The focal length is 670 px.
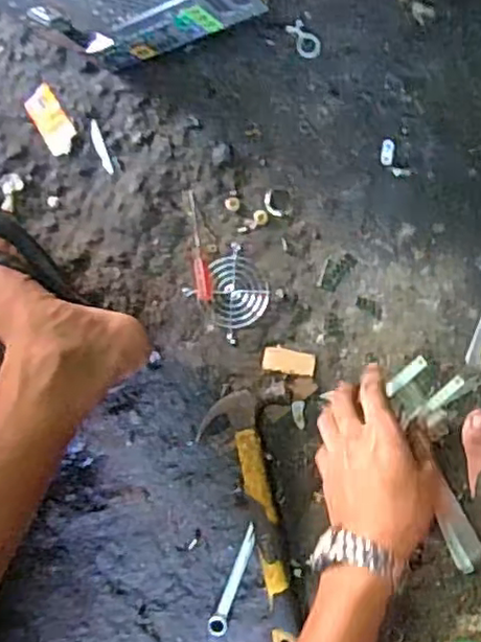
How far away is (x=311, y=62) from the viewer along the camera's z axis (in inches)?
29.10

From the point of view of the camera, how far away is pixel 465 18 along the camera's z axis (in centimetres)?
71.7

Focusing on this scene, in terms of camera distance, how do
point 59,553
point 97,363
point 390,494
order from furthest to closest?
1. point 59,553
2. point 97,363
3. point 390,494

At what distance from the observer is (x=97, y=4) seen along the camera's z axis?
66.3 cm

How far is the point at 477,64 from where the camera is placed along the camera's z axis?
70.8 cm

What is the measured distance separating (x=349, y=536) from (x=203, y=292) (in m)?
0.349

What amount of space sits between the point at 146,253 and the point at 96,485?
0.247m

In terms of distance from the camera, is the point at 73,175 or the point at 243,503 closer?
the point at 243,503

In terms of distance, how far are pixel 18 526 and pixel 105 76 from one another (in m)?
0.464

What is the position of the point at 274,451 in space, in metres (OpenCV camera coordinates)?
(0.036, 0.134, 0.674)

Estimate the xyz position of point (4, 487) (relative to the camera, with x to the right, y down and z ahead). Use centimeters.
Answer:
(-18.3, 13.6, 56.3)

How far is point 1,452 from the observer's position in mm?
572

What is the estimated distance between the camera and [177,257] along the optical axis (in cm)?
73.4

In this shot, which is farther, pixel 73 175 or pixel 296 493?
pixel 73 175

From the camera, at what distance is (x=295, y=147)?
730 mm

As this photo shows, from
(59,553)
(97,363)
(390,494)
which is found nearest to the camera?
(390,494)

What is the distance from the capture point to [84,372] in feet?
2.087

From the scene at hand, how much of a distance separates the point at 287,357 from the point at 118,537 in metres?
0.258

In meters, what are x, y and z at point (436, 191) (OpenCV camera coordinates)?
(0.206, -0.133, 0.692)

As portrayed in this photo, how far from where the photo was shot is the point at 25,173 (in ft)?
2.560

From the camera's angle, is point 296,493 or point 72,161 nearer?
point 296,493

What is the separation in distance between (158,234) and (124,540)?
32.0 centimetres

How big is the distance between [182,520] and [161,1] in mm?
494
